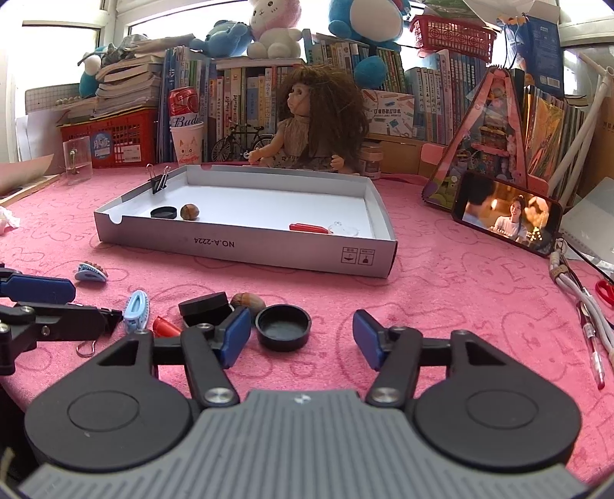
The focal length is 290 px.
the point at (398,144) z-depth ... 56.2 cm.
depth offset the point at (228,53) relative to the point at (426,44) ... 7.7 cm.
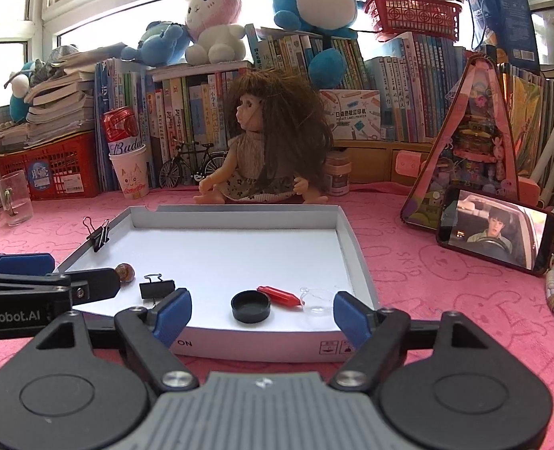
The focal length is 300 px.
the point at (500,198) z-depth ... 29.2 cm.
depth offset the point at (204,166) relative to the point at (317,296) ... 31.8 cm.
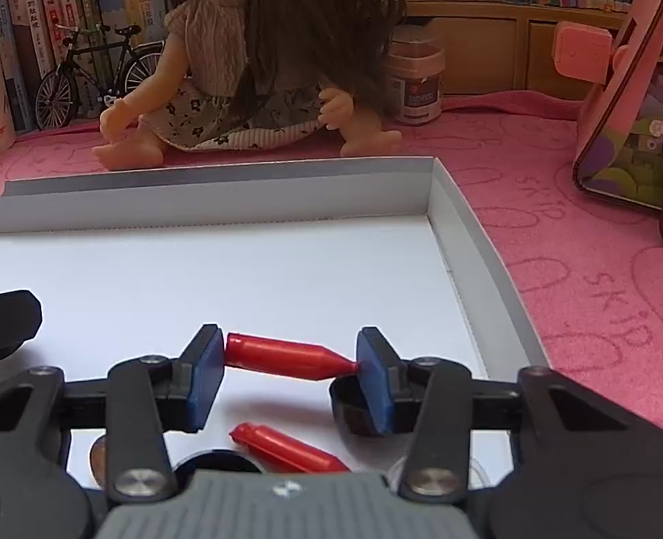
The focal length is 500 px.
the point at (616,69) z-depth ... 25.9 cm.
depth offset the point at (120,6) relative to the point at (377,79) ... 7.5 cm.
